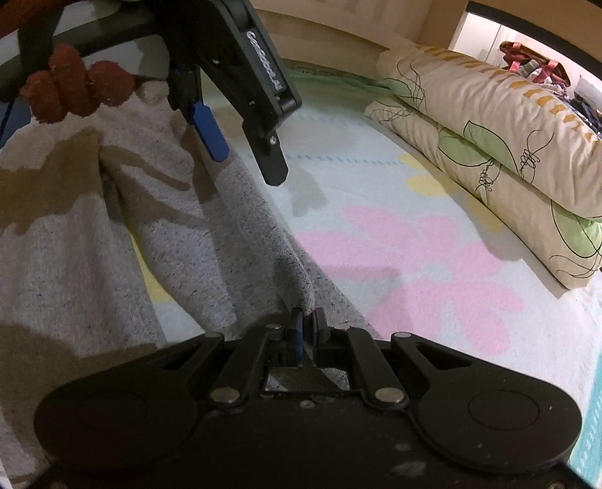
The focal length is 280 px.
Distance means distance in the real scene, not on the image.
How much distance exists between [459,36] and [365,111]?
705 mm

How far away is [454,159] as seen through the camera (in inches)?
18.24

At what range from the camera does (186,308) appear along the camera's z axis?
0.16 m

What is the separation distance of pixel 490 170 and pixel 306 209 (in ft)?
1.19

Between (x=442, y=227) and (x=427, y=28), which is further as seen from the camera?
(x=427, y=28)

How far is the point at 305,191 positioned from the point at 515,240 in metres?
0.38

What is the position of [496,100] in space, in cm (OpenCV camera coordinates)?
(33.5, -26.1, 35.5)

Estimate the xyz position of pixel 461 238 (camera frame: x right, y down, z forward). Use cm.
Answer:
(21.7, -1.3, 34.9)

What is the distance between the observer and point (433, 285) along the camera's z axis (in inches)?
10.64

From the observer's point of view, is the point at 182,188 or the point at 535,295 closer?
the point at 182,188

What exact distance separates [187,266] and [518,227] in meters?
0.50

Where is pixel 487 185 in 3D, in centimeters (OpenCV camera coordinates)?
(32.7, -11.3, 41.6)

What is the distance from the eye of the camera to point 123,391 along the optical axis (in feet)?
0.16

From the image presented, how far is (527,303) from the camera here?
0.955ft

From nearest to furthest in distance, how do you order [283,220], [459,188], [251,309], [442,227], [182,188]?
[251,309] < [182,188] < [283,220] < [442,227] < [459,188]

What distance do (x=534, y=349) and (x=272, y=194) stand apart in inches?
14.64

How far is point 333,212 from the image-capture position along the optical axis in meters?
0.31

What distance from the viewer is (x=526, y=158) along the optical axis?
0.33m

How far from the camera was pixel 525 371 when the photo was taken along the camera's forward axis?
211 mm

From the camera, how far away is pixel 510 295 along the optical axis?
0.960 ft

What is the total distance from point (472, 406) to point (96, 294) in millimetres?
191

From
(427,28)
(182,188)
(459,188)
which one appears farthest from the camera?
(427,28)

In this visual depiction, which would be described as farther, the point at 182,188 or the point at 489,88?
the point at 489,88
